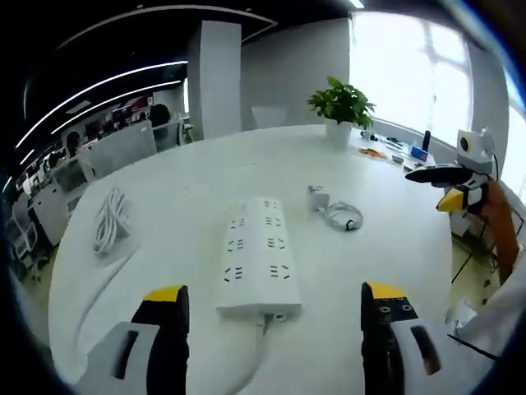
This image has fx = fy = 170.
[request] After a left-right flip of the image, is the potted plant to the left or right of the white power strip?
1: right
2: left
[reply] 2
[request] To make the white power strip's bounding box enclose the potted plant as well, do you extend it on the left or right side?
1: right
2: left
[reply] 1
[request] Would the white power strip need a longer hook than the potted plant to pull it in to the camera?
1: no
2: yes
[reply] 1
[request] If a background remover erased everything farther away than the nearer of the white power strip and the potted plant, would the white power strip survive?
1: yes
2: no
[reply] 1
